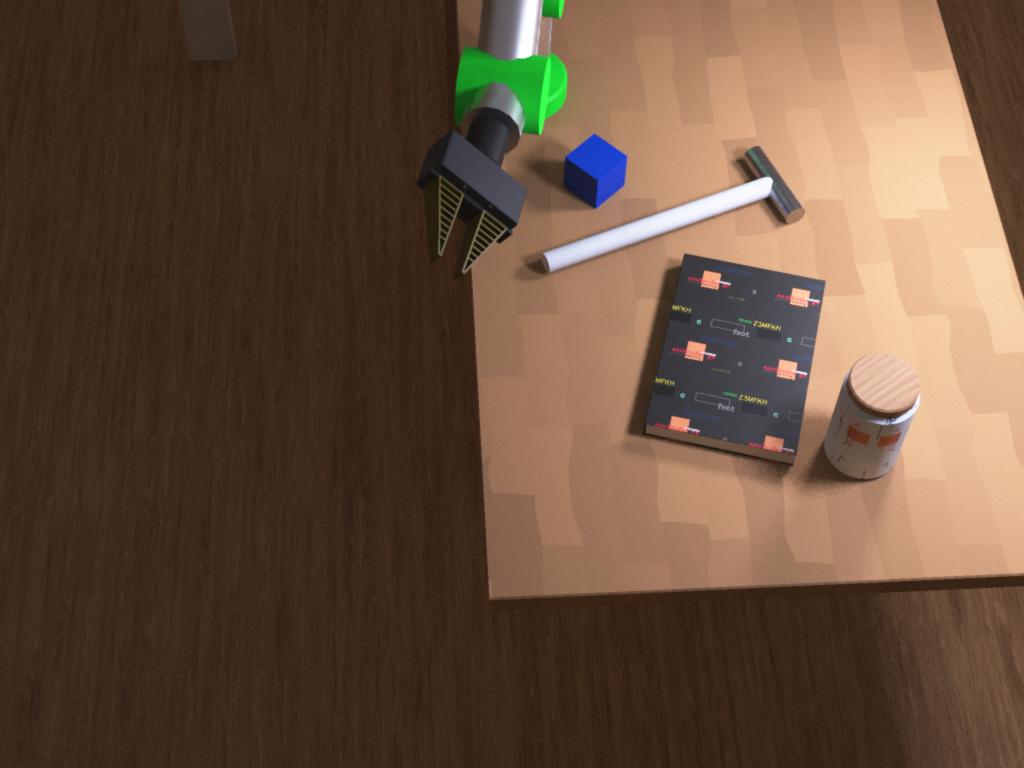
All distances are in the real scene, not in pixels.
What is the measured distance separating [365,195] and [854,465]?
149.2 centimetres

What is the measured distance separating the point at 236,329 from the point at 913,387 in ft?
4.853

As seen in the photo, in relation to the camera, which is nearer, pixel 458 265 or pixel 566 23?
pixel 458 265

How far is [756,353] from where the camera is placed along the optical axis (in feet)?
6.054

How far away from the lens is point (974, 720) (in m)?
2.458

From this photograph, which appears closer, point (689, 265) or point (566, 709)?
point (689, 265)

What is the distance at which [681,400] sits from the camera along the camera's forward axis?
1808 millimetres

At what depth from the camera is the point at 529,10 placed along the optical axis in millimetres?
1733

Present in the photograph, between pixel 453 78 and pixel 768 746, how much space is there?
1250mm

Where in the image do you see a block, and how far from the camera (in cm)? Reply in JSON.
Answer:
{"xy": [595, 171], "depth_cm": 195.4}

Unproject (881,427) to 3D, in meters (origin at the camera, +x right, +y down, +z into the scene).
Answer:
(0.385, 0.045, 1.686)

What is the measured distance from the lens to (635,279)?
193.1 cm

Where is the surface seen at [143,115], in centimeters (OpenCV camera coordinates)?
(-71.4, -52.0, 313.2)

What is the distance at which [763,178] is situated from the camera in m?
1.991

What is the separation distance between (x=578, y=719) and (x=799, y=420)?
2.741ft

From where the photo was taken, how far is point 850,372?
169.4 cm

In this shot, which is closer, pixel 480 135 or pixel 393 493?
pixel 480 135

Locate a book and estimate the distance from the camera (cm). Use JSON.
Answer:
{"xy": [736, 359], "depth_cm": 184.0}

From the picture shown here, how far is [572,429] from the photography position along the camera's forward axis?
5.945 ft
